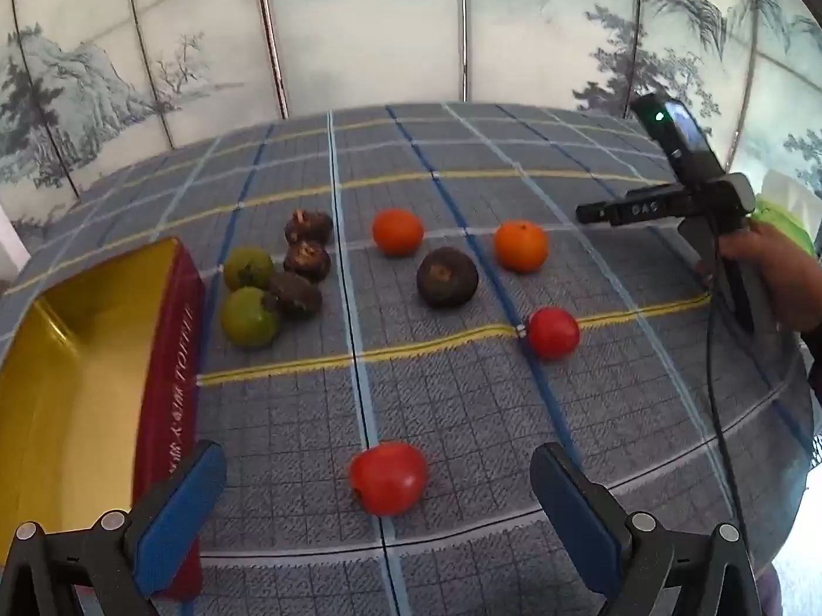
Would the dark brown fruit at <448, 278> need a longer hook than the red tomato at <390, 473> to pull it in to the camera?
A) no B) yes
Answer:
B
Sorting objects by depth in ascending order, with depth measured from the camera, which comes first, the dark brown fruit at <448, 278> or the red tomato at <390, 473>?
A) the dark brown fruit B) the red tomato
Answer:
B
